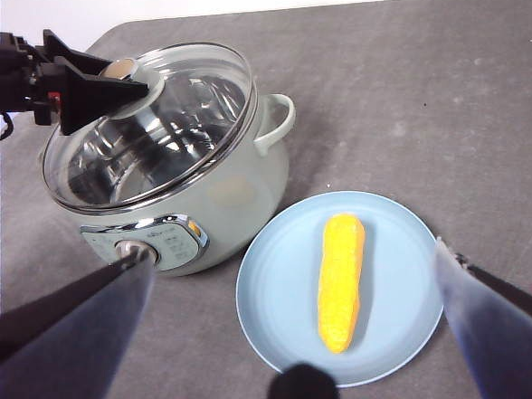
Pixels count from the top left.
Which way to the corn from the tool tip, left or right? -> Pretty sure it's right.
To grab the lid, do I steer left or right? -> Left!
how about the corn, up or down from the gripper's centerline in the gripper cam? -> The gripper should go down.
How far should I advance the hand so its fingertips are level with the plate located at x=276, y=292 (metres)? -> About 0.228 m.
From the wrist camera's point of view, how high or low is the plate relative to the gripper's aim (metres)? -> That's 0.183 m down, gripper frame.
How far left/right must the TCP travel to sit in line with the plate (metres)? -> Estimate: 0.020 m to the left.
